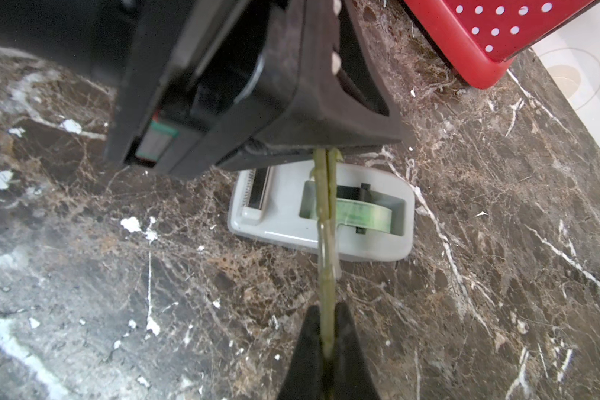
Please estimate the fingertips' distance from the tape @ (280, 224).
[A] 8.7 cm
[B] 2.6 cm
[C] 5.8 cm
[D] 3.8 cm
-> C
Which way should the end effector shift to line up with the pale green roll @ (361, 216), left or right?
[A] right
[B] left
-> A
